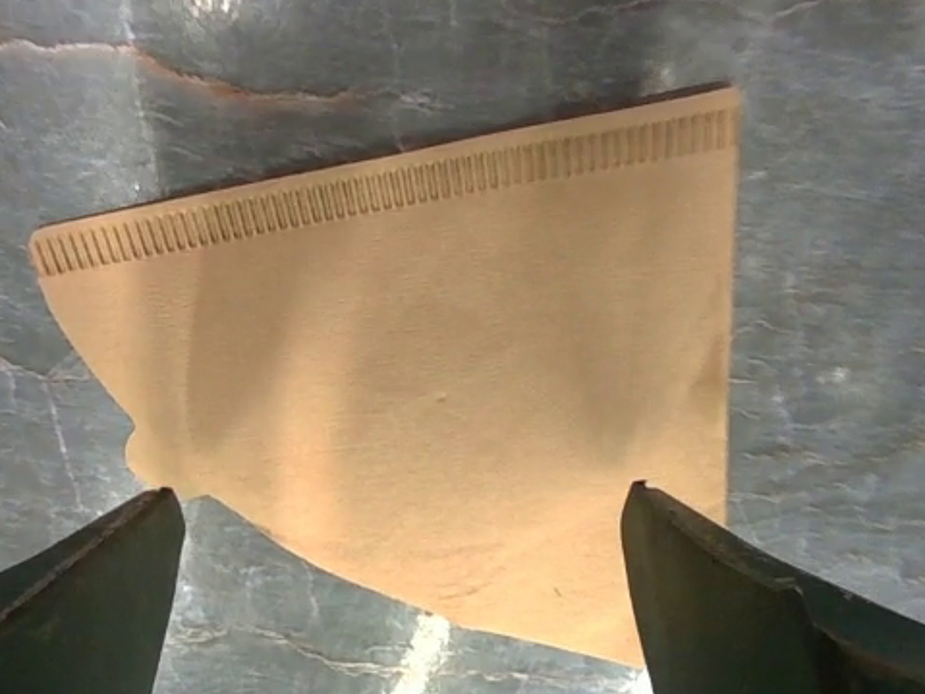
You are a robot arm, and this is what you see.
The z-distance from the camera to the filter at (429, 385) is 15.1 cm.
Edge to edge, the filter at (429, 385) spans 11.1 cm.
